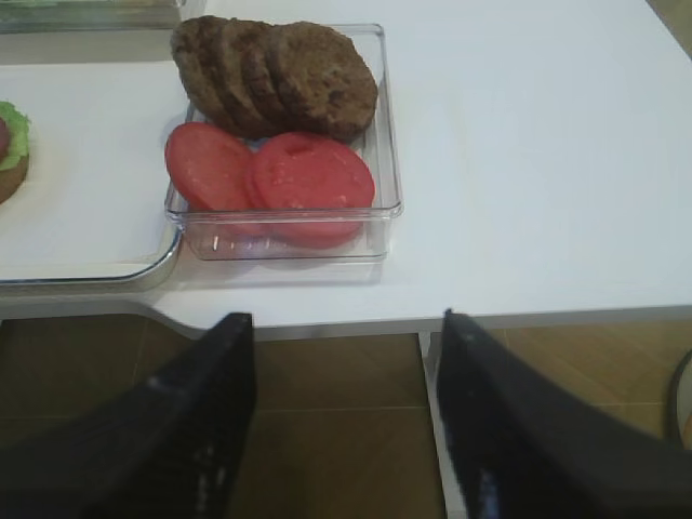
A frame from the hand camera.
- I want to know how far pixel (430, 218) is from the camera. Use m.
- 0.353 m.
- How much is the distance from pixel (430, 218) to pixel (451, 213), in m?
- 0.015 m.
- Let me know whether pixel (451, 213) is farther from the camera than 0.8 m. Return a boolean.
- False
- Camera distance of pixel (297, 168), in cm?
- 33.6 cm.
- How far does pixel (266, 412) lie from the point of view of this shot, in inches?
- 44.5 in.
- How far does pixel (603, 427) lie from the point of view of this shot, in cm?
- 7.1 cm.
